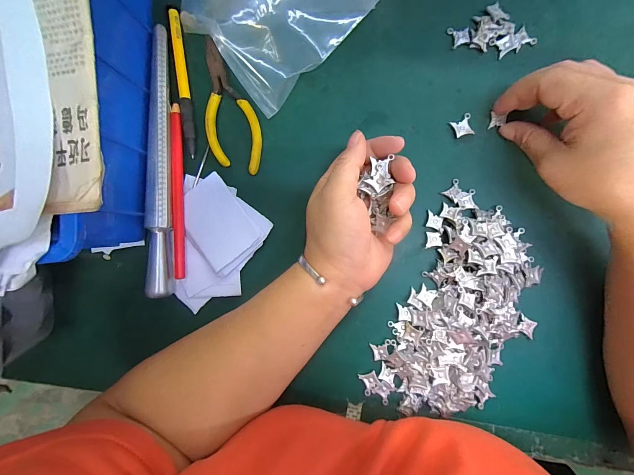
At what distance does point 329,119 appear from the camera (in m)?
0.26

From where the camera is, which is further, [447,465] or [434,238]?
[434,238]

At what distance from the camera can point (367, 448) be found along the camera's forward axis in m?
0.19

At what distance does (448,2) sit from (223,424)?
15.23 inches

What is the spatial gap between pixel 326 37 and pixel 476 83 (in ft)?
0.45

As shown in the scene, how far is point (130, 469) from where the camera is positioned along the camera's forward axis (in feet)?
0.51

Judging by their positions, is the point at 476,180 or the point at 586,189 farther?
the point at 476,180

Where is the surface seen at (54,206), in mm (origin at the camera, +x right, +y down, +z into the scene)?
(-150, -18, 163)

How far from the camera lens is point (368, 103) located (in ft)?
0.84

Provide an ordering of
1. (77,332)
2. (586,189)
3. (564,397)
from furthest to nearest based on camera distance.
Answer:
1. (77,332)
2. (564,397)
3. (586,189)

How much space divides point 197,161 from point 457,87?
242 mm

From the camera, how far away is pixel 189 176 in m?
0.26

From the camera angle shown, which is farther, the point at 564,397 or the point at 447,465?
the point at 564,397

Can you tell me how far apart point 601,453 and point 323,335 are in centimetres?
26.1

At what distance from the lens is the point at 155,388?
0.644 ft

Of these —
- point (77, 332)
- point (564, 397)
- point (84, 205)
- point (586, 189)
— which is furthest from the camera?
point (77, 332)

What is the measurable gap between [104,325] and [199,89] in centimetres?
25.0

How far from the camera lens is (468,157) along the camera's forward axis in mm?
250

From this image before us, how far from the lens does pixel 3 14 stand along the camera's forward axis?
17.6cm

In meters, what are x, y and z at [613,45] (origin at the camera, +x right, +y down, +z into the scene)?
(0.253, -0.164, 0.244)

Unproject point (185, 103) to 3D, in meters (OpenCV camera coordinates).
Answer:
(-0.119, -0.121, 0.257)

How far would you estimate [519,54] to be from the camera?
0.25m

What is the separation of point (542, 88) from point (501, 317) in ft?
0.55
